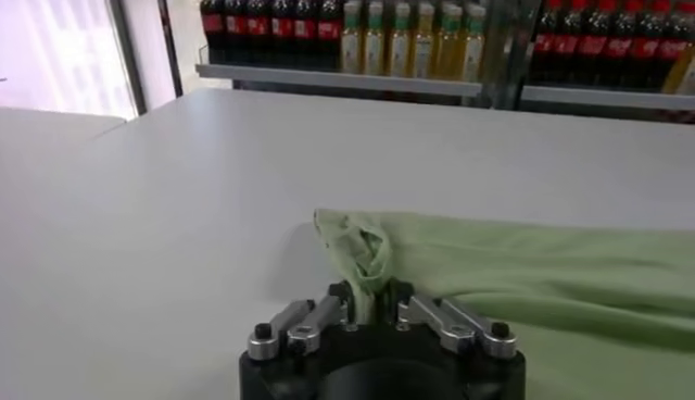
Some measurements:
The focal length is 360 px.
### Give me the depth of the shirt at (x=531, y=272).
24.7 centimeters.

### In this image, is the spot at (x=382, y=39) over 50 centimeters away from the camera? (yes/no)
Yes.

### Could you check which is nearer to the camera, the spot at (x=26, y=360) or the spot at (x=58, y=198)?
The spot at (x=26, y=360).

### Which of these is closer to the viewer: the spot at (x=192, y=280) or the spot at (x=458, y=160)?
The spot at (x=192, y=280).

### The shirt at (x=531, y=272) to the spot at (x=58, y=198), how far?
39.2 centimeters.

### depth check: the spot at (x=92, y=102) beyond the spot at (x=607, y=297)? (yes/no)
Yes.

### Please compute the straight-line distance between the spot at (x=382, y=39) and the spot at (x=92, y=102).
172.7 centimeters.

